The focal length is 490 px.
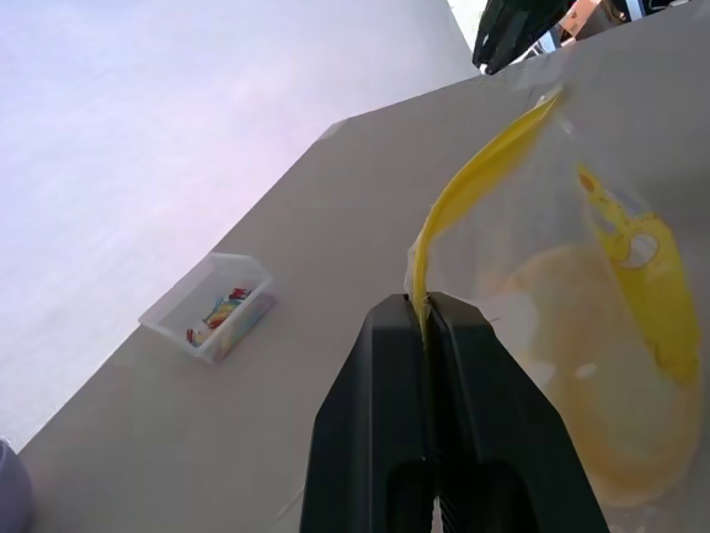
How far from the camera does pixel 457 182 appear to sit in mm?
108

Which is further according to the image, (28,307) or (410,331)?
(28,307)

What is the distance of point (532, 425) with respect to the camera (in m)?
0.063

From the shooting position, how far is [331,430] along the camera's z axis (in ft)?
0.215

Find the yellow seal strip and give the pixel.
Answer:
[468, 193]

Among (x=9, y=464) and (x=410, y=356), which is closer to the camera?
(x=410, y=356)

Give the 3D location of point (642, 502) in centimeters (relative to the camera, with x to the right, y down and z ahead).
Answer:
(10.6, 8.7, 17.4)

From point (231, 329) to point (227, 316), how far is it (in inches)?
0.77

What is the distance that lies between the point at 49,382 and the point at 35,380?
1.9 cm

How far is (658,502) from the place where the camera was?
173 millimetres

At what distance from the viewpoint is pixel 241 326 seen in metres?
0.470

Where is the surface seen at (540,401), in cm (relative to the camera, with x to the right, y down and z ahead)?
(2.6, 1.9, 6.6)

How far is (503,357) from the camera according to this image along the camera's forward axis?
2.81 inches

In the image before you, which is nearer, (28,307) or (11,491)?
(11,491)

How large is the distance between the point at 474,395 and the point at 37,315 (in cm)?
81.2

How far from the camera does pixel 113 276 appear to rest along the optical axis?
2.597 ft

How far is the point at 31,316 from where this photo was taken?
71.3 cm

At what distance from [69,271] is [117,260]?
7.1 centimetres
